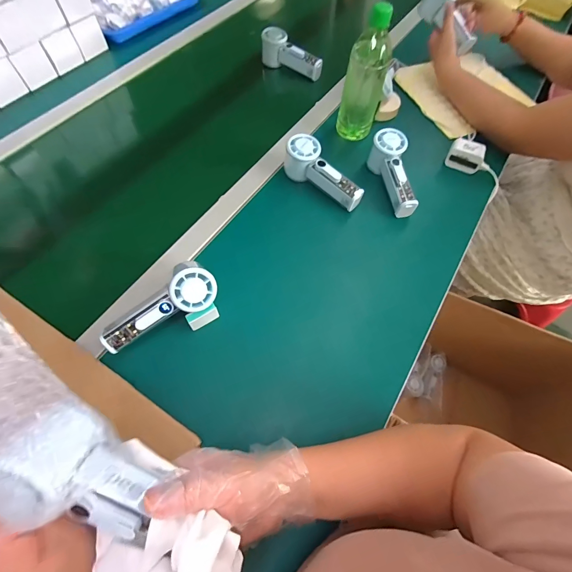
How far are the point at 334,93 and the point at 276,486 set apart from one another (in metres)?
0.70

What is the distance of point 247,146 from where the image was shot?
2.099 feet

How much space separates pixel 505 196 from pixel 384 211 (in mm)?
382

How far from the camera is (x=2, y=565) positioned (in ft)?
0.72

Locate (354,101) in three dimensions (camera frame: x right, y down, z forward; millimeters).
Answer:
(120, -321, 559)

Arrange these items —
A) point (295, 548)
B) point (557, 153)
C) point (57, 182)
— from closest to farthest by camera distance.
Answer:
point (295, 548)
point (557, 153)
point (57, 182)

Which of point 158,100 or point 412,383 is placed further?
point 412,383

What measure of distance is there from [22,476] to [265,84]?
31.78 inches

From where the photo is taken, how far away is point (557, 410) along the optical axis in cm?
94.2

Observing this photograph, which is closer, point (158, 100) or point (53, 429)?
point (53, 429)

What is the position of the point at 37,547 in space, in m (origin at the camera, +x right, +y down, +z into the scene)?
(-0.170, 0.179, 0.220)

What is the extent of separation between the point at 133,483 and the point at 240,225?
38.3cm

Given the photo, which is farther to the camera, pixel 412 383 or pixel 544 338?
pixel 412 383

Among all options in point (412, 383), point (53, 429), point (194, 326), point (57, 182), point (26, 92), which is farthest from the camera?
point (412, 383)

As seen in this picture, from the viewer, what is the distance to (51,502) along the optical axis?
203 millimetres

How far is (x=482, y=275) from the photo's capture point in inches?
30.36

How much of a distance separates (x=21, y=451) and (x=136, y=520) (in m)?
0.09

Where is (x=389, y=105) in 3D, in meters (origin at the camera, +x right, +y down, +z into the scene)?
(0.208, -0.364, 0.648)

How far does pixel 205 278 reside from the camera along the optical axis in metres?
0.41

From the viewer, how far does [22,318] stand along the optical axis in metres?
0.42

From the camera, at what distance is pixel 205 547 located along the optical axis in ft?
0.67

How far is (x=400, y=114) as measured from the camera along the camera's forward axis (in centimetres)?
67.2

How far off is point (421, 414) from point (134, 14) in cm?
138.0
